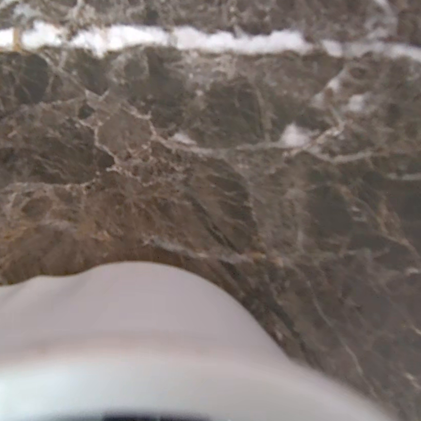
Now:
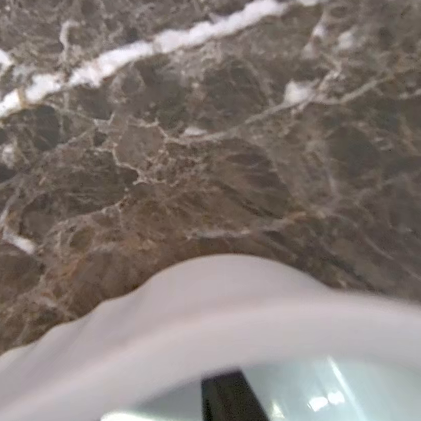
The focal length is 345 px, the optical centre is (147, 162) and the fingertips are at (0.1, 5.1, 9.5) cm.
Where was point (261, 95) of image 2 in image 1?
[260, 126]
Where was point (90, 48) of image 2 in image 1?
[103, 15]
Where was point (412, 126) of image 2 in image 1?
[389, 208]
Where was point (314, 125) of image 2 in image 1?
[301, 175]
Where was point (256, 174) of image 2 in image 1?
[230, 203]
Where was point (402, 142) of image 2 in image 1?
[376, 220]
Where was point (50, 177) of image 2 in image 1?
[22, 132]
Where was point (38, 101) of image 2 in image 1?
[32, 50]
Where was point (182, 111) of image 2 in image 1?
[178, 114]
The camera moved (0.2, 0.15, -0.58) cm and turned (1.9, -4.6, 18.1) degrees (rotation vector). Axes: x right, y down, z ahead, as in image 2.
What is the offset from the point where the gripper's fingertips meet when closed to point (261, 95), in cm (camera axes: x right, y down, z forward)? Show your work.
Match in image 1: (260, 126)
Lens distortion: small
Without the rotation = (260, 126) rotated by (-1.9, 4.6, -18.1) degrees = (275, 98)
Shift in x = 275 - 261 = 14 px
Pixels from centre = 275 - 147 = 128 px
Depth = (focal length * move right - pixels from centre * move ahead) / shift = (345 * 0.2 - 128 * (-0.58)) / 14 = (69 - (-74.24)) / 14 = 143.24 / 14 = 10.2 cm
Right of the camera = (x - centre x) * depth / focal length = (261 - 147) * 10.2 / 345 = 3.4 cm
Down from the camera = (y - centre y) * depth / focal length = (95 - 162) * 10.2 / 345 = -2.0 cm
From the fingertips = (right, down, depth) - fingertips = (3.4, -2.0, 10.2) - (0.1, 5.1, 9.5) = (3.3, -7.1, 0.7) cm
Between the fingers? no
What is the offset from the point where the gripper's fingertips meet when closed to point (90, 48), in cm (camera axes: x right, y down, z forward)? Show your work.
Match in image 1: (103, 15)
Lens distortion: small
Without the rotation = (103, 15) rotated by (-1.9, 4.6, -18.1) degrees = (90, 46)
Shift in y = 46 - 48 = -2 px, too small to triangulate
Depth by eye ~ 10.5 cm
Right of the camera ~ -1.7 cm
Down from the camera ~ -3.2 cm
From the fingertips = (right, down, depth) - fingertips = (-1.7, -3.2, 10.5) - (0.1, 5.1, 9.5) = (-1.8, -8.3, 1.0) cm
Between the fingers? no
